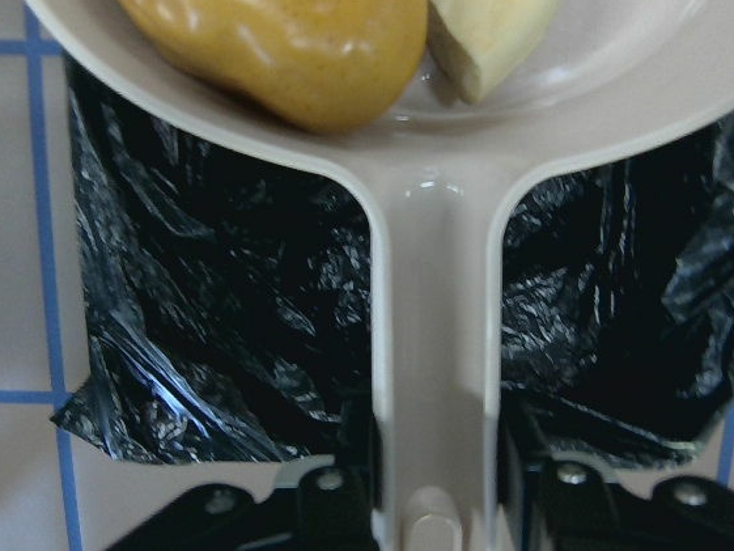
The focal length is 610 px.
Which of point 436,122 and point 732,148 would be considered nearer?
point 436,122

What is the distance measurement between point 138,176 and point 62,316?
163mm

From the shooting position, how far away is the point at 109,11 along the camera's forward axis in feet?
0.516

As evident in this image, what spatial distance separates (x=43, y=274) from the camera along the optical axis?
417mm

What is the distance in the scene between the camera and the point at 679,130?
0.464 feet

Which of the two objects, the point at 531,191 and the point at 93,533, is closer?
the point at 531,191

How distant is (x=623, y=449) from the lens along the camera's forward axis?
0.342m

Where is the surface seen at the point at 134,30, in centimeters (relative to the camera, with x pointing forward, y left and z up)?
(16.1, 6.0, 6.3)

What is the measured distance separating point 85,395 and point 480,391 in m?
0.251

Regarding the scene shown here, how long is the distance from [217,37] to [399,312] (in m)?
0.077

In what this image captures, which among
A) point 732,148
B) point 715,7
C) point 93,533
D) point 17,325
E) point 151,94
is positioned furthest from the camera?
point 93,533

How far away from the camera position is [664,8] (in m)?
0.184

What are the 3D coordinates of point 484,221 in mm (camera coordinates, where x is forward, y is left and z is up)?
(141, -27, 12)

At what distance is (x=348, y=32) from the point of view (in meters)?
0.147

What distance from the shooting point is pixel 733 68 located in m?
0.152

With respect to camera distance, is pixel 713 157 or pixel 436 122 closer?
pixel 436 122

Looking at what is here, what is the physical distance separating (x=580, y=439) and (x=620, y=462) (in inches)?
1.07

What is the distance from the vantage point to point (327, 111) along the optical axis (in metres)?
0.160

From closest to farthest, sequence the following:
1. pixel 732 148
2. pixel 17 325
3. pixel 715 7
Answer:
pixel 715 7
pixel 732 148
pixel 17 325

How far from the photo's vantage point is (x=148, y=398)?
323 mm

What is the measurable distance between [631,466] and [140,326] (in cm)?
28.1

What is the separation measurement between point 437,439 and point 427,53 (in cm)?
11.8

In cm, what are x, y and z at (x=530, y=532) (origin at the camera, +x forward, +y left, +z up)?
(11.8, -3.2, -5.0)
